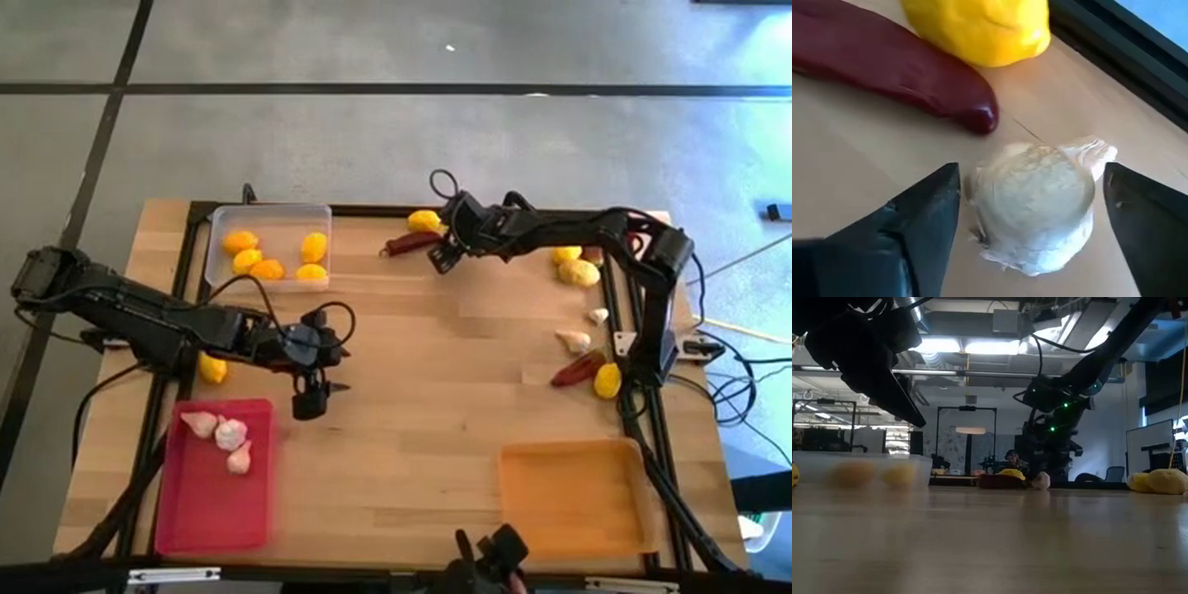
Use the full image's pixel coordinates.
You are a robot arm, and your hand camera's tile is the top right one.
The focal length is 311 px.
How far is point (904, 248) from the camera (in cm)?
6.0
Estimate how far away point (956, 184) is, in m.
0.093
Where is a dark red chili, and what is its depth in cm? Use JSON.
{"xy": [842, 45], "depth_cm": 11.1}
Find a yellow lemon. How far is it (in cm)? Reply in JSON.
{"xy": [973, 2], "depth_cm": 10.5}
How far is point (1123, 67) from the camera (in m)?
0.142
